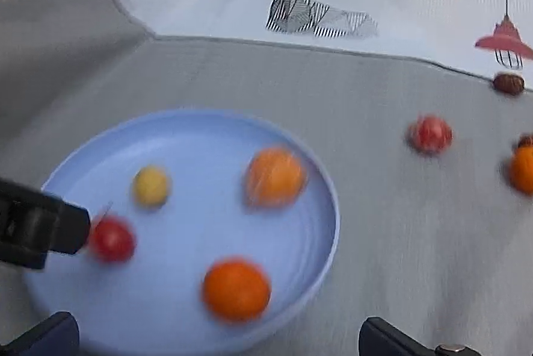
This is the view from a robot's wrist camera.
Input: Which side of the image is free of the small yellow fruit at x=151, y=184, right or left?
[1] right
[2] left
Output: 1
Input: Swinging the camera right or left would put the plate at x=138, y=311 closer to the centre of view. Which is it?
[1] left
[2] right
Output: 1
